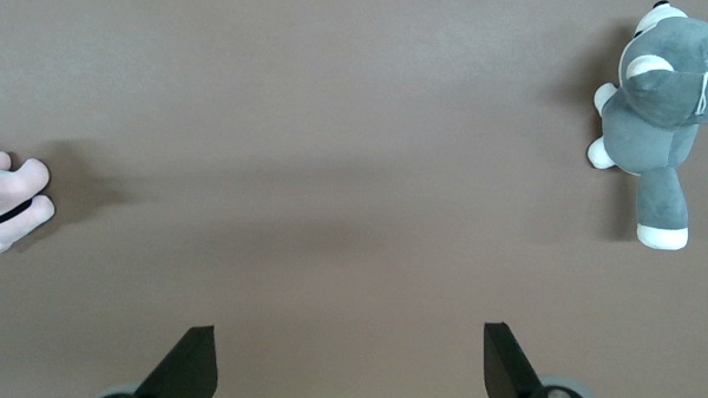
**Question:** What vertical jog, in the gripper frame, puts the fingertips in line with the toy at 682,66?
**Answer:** up: 12.4 cm

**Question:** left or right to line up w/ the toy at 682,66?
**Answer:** right

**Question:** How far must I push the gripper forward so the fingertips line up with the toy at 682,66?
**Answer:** 29.4 cm

